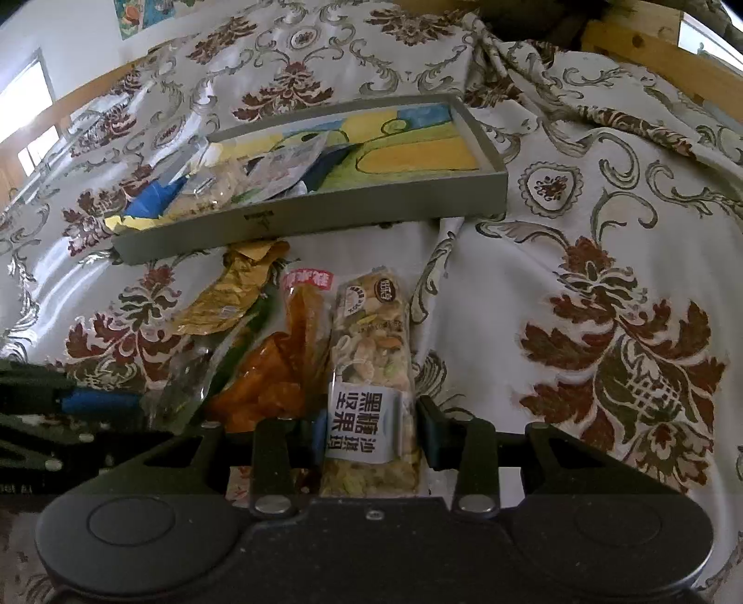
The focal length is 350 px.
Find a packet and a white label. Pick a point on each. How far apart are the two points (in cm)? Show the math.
Packet: pixel (372, 456), depth ≈ 12.7 cm
White label: pixel (362, 414), depth ≈ 14.1 cm
Difference in the image plane ≈ 1.4 cm
Depth difference = 14.1 − 12.7 = 1.4 cm
Straight-line distance = √(difference in the image plane² + depth difference²) = √(1.4² + 1.4²) = 2.0 cm
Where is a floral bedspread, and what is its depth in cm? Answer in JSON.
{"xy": [586, 309], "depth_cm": 17.9}
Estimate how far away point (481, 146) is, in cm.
27.8
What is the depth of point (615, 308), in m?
0.192
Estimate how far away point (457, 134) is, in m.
0.345
